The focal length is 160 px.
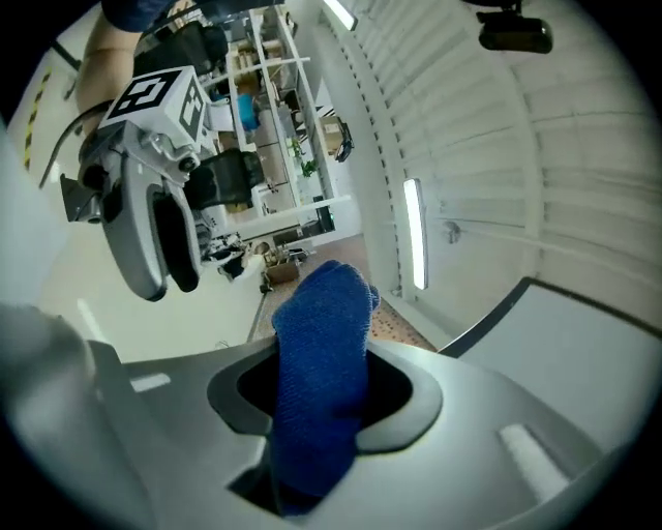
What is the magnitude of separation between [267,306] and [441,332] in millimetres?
3142

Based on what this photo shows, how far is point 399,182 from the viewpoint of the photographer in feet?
6.071

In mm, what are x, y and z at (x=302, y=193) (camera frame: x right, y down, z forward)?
(-297, -870, 1840)

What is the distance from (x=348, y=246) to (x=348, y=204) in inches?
81.11

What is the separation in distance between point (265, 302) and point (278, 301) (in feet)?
1.137

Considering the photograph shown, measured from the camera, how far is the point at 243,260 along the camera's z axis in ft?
7.132

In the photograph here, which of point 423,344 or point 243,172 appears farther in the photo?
point 423,344

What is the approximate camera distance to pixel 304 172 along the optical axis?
163.2cm

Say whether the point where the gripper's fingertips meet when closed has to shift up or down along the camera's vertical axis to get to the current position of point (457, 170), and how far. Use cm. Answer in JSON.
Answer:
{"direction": "up", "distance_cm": 91.8}

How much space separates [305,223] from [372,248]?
1466mm

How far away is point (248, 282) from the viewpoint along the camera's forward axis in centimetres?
308.4

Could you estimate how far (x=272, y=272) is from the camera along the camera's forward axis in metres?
4.111

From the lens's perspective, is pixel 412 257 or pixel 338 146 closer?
pixel 338 146

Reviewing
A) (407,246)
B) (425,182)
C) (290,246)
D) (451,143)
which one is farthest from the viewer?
(290,246)

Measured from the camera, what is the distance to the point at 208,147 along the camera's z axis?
40.88 inches

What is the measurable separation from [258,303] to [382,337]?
101.79 inches

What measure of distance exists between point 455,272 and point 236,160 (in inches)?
96.70

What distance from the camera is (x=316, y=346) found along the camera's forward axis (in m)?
0.076

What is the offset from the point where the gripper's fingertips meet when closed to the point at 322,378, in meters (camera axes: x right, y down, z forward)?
(0.005, 0.003, -0.041)

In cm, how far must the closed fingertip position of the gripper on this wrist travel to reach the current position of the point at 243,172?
154.9

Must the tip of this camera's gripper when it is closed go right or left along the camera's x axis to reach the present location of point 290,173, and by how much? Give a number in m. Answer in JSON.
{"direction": "left", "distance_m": 0.374}

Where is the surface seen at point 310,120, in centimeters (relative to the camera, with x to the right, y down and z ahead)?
(-18.5, -169.6, 148.0)

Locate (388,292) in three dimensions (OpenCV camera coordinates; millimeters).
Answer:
(1103, 525, 2654)

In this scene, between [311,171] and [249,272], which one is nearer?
[311,171]

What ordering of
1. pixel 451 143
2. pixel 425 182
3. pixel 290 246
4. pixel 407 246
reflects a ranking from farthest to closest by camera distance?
pixel 290 246, pixel 407 246, pixel 425 182, pixel 451 143

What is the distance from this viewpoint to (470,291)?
1.297 meters

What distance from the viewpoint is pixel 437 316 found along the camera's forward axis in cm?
185.5
